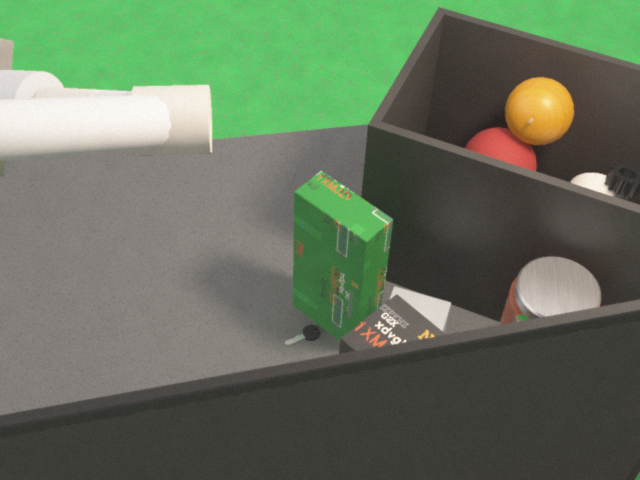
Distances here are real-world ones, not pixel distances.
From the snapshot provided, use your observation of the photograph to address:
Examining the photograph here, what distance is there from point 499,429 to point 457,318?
0.435 m

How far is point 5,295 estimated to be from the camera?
1.030 m

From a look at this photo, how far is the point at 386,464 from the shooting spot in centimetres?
59.7

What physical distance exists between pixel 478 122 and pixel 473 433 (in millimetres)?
570

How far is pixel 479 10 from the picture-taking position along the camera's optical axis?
2.475 m

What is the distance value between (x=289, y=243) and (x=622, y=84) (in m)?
0.395

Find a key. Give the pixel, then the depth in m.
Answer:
(306, 335), 1.005 m

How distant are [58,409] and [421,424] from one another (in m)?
0.212

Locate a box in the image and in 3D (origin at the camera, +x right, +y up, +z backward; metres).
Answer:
(338,255), at (0.017, -0.015, -0.904)

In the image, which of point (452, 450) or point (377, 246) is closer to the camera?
point (452, 450)

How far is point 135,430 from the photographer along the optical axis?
497 mm

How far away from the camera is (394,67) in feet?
7.617

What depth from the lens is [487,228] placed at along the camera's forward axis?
3.052ft

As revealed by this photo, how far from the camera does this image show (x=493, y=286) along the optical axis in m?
0.989

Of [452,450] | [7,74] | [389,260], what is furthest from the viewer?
[389,260]

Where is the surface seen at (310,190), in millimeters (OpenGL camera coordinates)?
(-9, 46, -894)

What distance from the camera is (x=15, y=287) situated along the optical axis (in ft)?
3.402

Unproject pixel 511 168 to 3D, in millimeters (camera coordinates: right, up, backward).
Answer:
(173, 65, -866)

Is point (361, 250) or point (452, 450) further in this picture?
point (361, 250)
